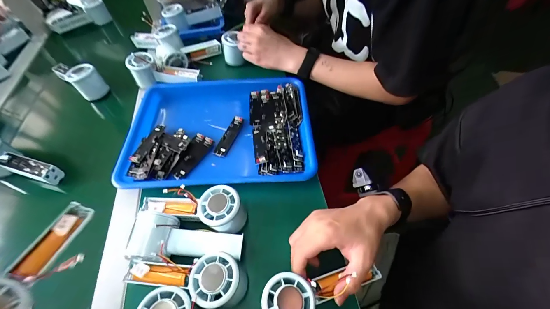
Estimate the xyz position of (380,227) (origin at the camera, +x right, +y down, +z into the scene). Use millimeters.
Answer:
(135, 94, 308)

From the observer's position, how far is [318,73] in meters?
0.493

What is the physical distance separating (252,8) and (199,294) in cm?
58.1

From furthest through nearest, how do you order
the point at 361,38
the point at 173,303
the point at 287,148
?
the point at 361,38, the point at 287,148, the point at 173,303

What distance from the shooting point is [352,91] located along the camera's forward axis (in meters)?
0.501

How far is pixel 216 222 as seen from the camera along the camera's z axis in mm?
309

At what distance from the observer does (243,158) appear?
1.392 ft

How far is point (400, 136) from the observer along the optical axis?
2.311 ft

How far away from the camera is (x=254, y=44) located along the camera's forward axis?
49.4 centimetres

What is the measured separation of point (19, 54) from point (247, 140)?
28.02 inches

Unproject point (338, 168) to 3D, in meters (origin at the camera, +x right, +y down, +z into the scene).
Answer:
(0.216, 0.047, 0.818)

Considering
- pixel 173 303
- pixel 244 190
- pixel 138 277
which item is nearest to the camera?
pixel 173 303

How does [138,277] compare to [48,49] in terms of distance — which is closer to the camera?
[138,277]

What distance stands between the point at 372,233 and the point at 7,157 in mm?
593

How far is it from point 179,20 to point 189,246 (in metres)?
0.597

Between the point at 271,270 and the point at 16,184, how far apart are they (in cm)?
51.1

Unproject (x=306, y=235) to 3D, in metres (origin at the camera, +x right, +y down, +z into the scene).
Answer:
(0.041, 0.106, 0.314)

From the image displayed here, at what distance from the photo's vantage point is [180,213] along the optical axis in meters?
0.344

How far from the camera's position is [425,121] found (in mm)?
657

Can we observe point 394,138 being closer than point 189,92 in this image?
No

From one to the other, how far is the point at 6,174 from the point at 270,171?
0.472m

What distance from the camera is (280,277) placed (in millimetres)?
271

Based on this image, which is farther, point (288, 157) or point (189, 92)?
point (189, 92)
